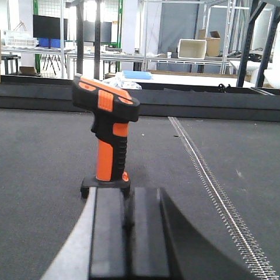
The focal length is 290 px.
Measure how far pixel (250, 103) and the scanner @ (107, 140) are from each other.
73.1 cm.
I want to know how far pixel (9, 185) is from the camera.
47.2 cm.
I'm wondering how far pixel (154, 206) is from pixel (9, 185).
43.4 cm.
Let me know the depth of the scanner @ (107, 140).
43.9 cm.
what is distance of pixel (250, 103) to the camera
101.6 cm.
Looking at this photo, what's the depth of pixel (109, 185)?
45.4 cm.
